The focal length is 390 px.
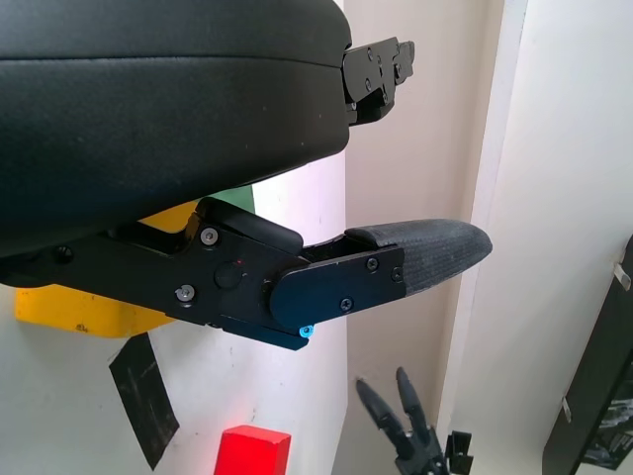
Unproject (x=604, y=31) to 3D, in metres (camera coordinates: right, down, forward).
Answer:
(0.405, -0.284, 0.539)

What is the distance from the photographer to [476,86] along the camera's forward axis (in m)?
0.634

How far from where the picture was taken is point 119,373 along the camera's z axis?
7.59 inches

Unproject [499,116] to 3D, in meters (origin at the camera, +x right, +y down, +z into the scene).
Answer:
(0.290, -0.186, 0.607)

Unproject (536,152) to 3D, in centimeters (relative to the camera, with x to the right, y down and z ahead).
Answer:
(35.6, -13.1, 62.1)

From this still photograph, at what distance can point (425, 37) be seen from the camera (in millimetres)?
626

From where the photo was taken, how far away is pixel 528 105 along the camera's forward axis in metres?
0.597

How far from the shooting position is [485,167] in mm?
642

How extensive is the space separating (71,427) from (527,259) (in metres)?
0.725

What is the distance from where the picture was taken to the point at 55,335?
0.153 m

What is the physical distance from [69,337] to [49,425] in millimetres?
34

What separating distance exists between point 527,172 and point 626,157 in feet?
0.445

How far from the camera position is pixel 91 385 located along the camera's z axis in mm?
175

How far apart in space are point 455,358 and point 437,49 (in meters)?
0.589

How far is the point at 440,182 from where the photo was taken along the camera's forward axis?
71.8 cm

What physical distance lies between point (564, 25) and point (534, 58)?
5.2 centimetres

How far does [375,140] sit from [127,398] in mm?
616

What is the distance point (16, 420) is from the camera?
13.9cm
